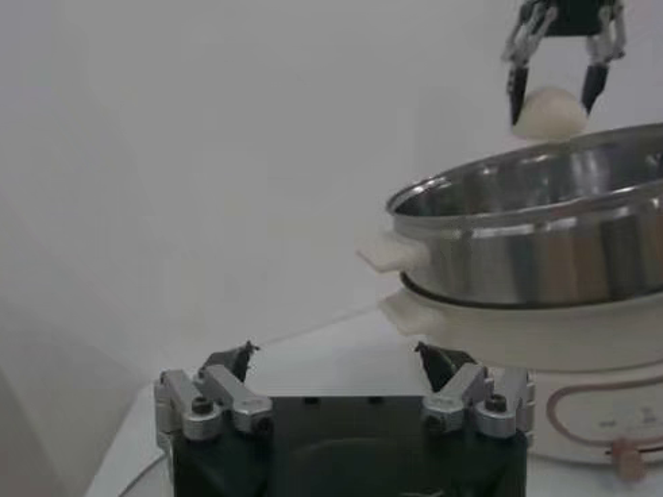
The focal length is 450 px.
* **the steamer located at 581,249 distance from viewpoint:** 276 mm.
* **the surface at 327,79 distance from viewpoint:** 664 mm.
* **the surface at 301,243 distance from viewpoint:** 715 mm.
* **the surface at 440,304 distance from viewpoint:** 339 mm.
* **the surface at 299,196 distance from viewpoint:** 697 mm.
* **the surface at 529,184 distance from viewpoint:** 509 mm.
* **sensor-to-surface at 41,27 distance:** 584 mm.
